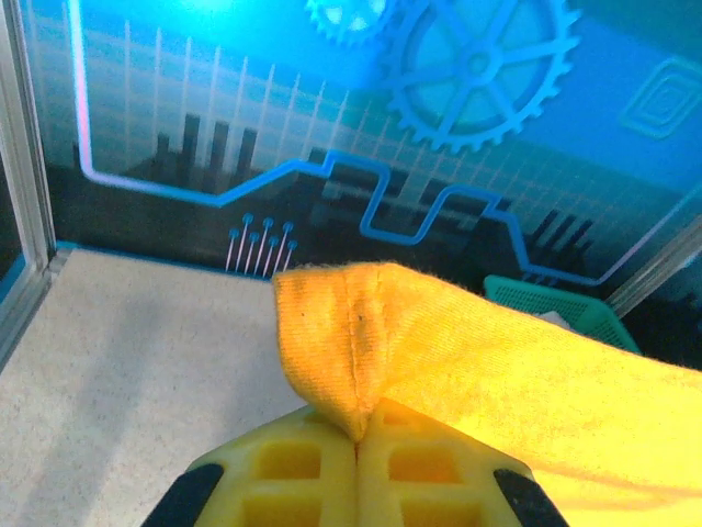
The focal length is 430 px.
[request] Which one is farther, camera-wise: the spot at (x=33, y=444) or the spot at (x=629, y=182)? Use a full sentence.
[reply] Of the two, the spot at (x=33, y=444) and the spot at (x=629, y=182), the farther is the spot at (x=629, y=182).
[request] Distance of the spot at (x=551, y=193) from the lens? Use a full sentence.
[reply] The spot at (x=551, y=193) has a depth from the camera of 79 cm.
[request] What is the distance between the spot at (x=659, y=112) and the spot at (x=33, y=444), measured point to point? Use a full sentence.
[reply] The real-world distance between the spot at (x=659, y=112) and the spot at (x=33, y=444) is approximately 103 cm.
[request] Quick one: depth of the spot at (x=659, y=112)? Use a full sentence.
[reply] Along the camera's viewing axis, the spot at (x=659, y=112) is 69 cm out.
[request] The spot at (x=128, y=66) from the spot at (x=473, y=169), distance? Use a full sentence.
[reply] The direct distance between the spot at (x=128, y=66) and the spot at (x=473, y=169) works out to 55 cm.
[request] Distance of the spot at (x=473, y=169) from the lens? Use a full sentence.
[reply] The distance between the camera and the spot at (x=473, y=169) comes out to 74 cm.
[request] distance from camera to the spot at (x=23, y=291)? Use a full sentence.
[reply] From where the picture was taken, the spot at (x=23, y=291) is about 67 cm away.
[request] Check whether the distance from the camera to the spot at (x=128, y=66) is below 100 cm. Reply YES or NO.
[reply] YES.
